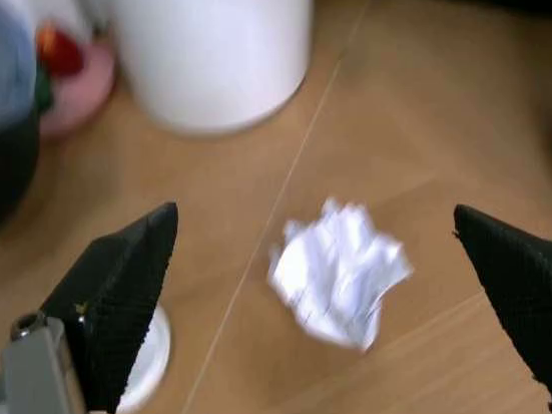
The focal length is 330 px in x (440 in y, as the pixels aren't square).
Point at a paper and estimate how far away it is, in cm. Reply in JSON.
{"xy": [338, 270], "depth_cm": 35.1}
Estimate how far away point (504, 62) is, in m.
0.616
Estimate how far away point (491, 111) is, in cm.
54.9
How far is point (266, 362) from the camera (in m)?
0.366
